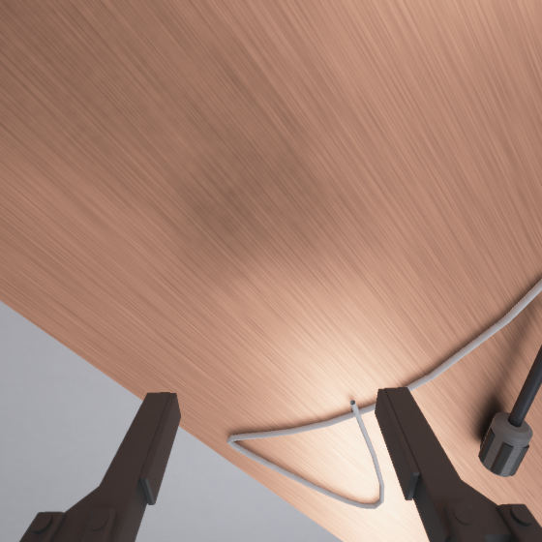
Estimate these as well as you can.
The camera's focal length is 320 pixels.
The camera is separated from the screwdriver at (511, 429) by 206 mm.
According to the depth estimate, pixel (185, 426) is 223 mm from the camera.
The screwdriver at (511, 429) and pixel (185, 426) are 213 mm apart.
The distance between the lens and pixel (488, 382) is 210 mm.
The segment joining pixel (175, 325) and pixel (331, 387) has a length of 107 mm.
